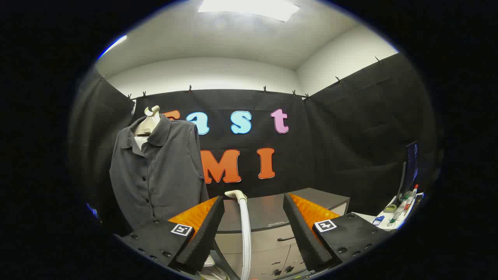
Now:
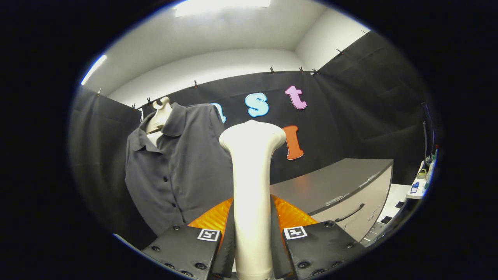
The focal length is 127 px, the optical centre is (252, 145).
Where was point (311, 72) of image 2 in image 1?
[303, 97]
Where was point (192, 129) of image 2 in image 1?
[172, 143]
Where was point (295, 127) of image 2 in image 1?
[272, 150]
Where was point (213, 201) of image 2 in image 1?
[180, 204]
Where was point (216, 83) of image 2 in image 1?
[208, 93]
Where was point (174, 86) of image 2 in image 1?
[171, 85]
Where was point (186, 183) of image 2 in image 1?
[160, 186]
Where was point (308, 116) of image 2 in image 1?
[287, 141]
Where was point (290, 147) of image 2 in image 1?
[263, 167]
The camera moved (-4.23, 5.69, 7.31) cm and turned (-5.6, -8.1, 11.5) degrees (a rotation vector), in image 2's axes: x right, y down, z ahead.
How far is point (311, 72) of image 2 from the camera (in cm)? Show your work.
Match in image 1: (303, 97)
Lens distortion: too large to triangulate
Estimated depth ≈ 120.9 cm
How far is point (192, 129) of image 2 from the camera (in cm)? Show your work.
Match in image 1: (172, 143)
Lens distortion: too large to triangulate
Estimated depth ≈ 34.9 cm
